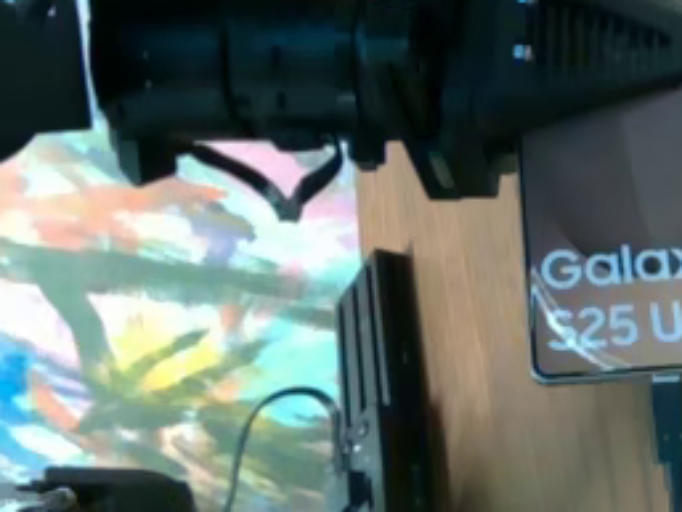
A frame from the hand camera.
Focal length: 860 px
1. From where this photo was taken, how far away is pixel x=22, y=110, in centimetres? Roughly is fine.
27 centimetres
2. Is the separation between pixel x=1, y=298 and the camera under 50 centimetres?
No
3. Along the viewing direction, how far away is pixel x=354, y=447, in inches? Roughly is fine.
18 inches
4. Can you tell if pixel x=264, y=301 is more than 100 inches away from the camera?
No
